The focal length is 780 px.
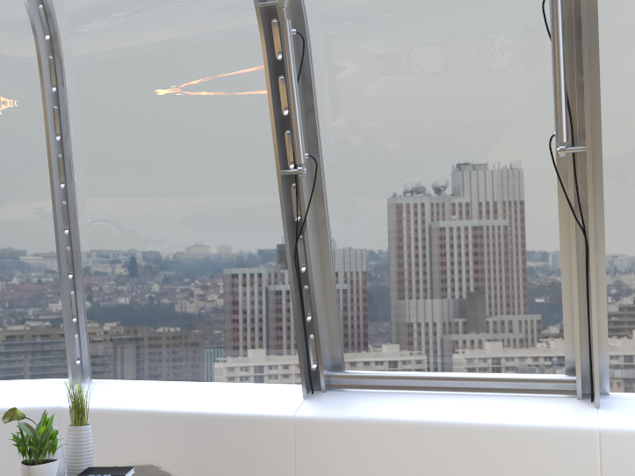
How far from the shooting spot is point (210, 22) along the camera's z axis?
14.5 feet

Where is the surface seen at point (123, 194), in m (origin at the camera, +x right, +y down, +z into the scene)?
(-1.22, -0.27, 4.85)

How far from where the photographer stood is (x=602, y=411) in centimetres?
390

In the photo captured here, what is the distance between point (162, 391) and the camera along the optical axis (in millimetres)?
4750

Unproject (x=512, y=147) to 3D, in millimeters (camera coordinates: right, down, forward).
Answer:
(1007, -470, 4098)

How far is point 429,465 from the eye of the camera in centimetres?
397

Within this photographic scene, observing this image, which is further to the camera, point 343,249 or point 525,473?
point 343,249

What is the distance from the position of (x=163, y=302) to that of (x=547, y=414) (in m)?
2.40

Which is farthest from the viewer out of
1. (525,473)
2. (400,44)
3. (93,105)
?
(93,105)

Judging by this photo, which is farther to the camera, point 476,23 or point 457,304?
point 457,304

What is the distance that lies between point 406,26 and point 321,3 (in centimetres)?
47

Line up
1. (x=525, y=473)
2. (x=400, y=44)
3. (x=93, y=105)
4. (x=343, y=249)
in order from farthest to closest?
(x=93, y=105)
(x=343, y=249)
(x=400, y=44)
(x=525, y=473)

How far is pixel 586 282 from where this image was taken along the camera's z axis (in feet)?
12.8

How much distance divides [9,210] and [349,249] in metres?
2.22

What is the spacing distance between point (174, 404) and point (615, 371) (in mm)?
2456

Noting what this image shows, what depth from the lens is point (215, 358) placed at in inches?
193

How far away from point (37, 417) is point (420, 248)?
2525 millimetres

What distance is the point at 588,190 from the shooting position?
3.73 metres

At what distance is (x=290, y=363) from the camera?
476cm

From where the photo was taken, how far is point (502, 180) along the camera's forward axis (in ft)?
13.6

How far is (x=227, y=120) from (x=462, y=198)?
141cm

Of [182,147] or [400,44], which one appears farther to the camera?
[182,147]

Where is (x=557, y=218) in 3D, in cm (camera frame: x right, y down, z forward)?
(124, -10, 411)
